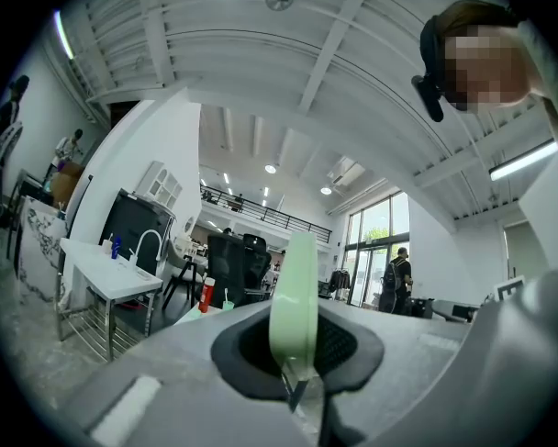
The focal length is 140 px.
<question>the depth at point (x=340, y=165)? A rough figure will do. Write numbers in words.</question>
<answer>Four hundred fifty-eight centimetres</answer>
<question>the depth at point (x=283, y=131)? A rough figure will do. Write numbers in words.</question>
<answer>Five hundred six centimetres</answer>
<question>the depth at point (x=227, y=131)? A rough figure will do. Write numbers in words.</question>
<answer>Five hundred forty-four centimetres</answer>
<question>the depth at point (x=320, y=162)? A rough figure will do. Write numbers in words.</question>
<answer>Five hundred sixty-four centimetres</answer>
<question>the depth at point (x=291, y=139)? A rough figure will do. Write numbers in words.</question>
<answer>Five hundred ten centimetres</answer>
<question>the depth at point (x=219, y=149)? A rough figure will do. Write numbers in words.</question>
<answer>Six hundred sixty-five centimetres</answer>
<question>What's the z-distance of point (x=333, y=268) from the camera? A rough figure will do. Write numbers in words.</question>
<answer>Five hundred eighty-one centimetres</answer>
